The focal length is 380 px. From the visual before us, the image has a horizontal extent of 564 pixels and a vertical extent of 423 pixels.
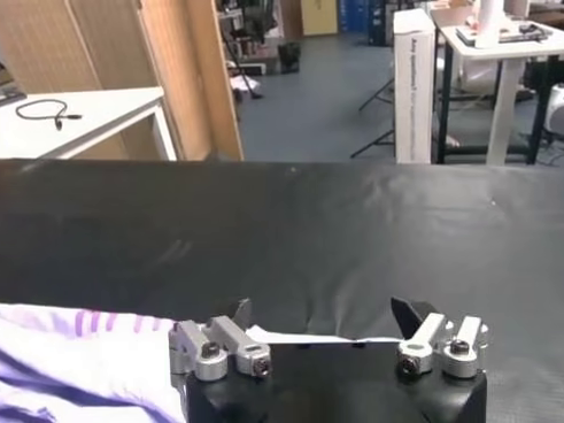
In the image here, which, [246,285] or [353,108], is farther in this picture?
[353,108]

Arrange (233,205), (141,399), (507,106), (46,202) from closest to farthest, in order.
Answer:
(141,399)
(233,205)
(46,202)
(507,106)

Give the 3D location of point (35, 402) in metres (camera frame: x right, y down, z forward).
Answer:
(-0.186, 0.144, 0.291)

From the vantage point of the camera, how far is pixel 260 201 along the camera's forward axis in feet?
1.726

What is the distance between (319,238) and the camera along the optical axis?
43.4 cm

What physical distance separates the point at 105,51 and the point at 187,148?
65.8 cm

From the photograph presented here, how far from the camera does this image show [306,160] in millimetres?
2558

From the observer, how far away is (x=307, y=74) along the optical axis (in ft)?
15.553

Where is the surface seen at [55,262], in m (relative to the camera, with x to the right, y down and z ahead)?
(-0.274, 0.062, 0.472)

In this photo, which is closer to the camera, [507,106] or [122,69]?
[507,106]

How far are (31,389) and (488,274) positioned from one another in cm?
40.6

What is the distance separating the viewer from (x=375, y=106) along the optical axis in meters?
3.330

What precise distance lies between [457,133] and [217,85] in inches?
64.77

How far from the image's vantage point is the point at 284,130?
311.5 cm

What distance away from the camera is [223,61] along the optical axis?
80.51 inches

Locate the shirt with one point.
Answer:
(302, 339)

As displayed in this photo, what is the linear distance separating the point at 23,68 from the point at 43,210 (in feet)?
7.205

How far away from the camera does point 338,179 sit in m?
0.546
